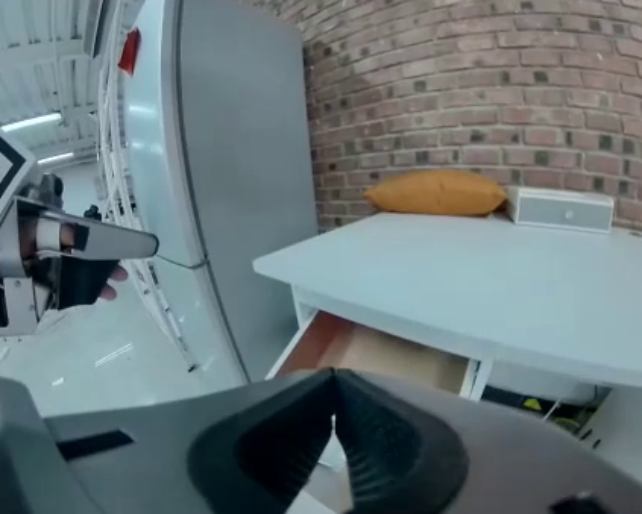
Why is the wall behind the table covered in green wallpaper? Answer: It isn't wallpaper; the wall behind the table is reddish-brown brick.
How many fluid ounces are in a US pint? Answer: 16 fluid ounces
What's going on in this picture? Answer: A gripper with black fingers is in front of a white table with a pulled-out drawer, next to a tall grey appliance, while a hand with another gripper device shows at the left.
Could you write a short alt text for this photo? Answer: A gripper's view of a white desk with an open drawer beside a brick wall.
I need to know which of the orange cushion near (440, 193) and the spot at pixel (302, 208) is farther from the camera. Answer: The spot at pixel (302, 208) is more distant.
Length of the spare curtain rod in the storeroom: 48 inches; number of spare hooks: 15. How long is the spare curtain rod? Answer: 48 inches
